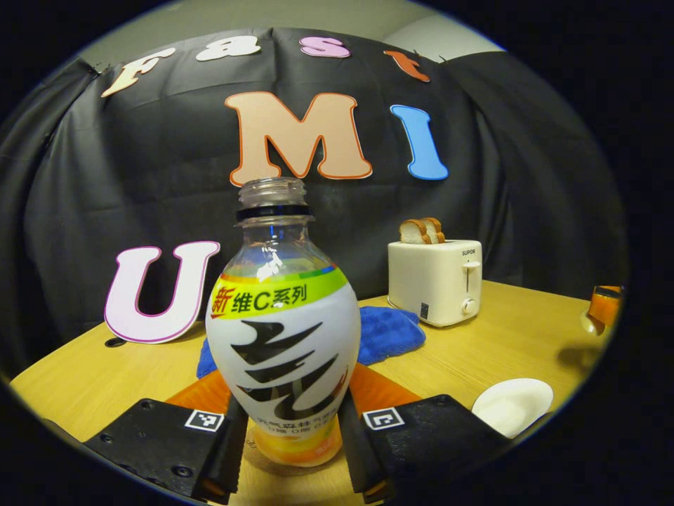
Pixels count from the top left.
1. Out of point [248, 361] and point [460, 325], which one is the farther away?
Point [460, 325].
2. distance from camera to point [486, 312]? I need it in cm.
38.8 centimetres.
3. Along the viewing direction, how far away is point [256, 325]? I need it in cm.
6.7 centimetres.
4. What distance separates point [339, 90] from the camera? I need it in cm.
55.8 centimetres.
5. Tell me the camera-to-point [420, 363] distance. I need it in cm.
25.2 centimetres.
